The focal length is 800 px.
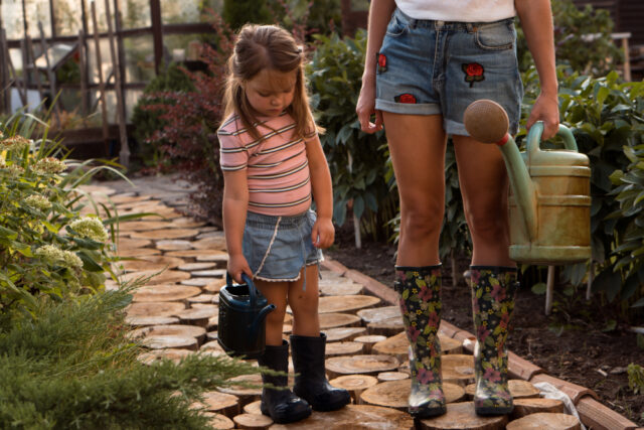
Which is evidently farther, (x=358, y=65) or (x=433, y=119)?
(x=358, y=65)

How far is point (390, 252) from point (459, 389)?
2186mm

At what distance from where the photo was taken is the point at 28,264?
8.02ft

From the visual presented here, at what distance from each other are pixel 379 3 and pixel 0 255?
1.37 meters

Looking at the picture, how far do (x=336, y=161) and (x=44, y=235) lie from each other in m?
2.03

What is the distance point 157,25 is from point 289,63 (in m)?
8.68

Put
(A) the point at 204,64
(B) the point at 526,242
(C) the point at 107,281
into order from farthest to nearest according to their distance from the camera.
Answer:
(A) the point at 204,64
(C) the point at 107,281
(B) the point at 526,242

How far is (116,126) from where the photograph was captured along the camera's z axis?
10164 millimetres

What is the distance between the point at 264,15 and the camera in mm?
9797

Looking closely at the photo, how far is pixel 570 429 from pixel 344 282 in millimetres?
1880

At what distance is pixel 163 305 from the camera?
11.3 ft

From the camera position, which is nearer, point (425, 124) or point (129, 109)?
point (425, 124)

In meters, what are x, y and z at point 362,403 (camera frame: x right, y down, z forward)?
(0.12, 0.55, 2.36)

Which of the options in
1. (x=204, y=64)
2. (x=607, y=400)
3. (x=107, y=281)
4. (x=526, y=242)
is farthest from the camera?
(x=204, y=64)

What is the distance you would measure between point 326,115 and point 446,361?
81.4 inches

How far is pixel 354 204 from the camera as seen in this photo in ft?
14.5

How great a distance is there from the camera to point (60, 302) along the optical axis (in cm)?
248

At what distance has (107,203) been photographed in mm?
6457

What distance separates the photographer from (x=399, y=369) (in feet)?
8.69

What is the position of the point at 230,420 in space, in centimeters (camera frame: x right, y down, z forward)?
(-26, 58, 226)

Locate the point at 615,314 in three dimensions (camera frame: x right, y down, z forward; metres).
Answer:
(1.15, 0.39, 3.12)

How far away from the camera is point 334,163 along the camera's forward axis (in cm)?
456

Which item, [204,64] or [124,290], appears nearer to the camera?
[124,290]
